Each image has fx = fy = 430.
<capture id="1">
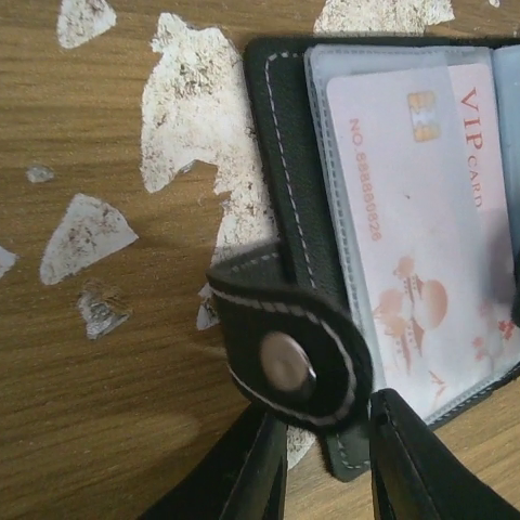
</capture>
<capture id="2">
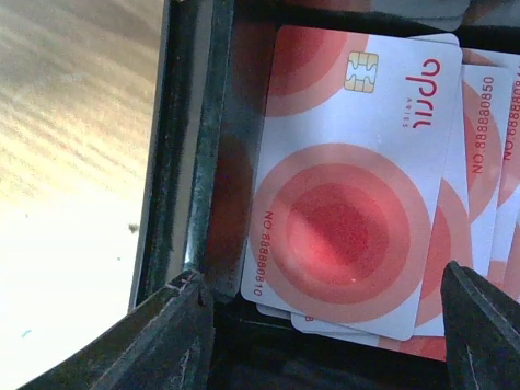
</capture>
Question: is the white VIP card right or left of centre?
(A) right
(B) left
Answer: A

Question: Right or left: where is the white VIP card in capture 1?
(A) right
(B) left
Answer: A

